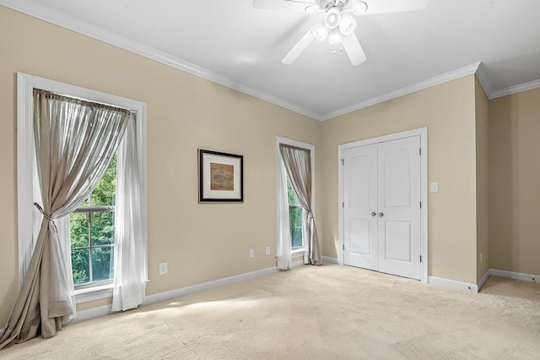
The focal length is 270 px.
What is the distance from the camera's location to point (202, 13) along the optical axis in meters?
2.37

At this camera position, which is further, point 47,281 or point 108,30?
point 108,30

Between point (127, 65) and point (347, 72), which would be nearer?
point (127, 65)

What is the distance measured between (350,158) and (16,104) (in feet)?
13.8

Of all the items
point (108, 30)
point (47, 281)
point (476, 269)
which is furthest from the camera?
point (476, 269)

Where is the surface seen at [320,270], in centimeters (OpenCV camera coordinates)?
(79, 142, 427)

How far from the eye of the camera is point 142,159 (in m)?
2.84

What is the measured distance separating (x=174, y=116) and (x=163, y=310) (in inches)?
81.0

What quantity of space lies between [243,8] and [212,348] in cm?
272

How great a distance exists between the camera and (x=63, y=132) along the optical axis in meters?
2.38

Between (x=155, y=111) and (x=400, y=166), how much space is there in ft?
11.0

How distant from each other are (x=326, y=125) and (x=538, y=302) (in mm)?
3639

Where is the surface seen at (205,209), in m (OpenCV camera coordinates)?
(-0.79, 0.36, 3.36)

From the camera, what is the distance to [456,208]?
11.2 feet

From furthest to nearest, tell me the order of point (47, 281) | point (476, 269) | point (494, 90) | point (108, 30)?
point (494, 90), point (476, 269), point (108, 30), point (47, 281)

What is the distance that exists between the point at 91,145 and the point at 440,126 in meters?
4.07

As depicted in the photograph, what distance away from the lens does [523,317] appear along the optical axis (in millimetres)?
2545

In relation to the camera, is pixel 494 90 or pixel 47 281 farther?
pixel 494 90

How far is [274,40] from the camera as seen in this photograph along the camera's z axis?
276 cm

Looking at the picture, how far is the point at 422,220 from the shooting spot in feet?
12.2

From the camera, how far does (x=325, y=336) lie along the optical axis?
219 cm

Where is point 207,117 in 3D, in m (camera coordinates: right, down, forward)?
(-0.78, -0.78, 3.43)

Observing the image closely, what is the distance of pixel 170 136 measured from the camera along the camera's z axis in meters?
3.07
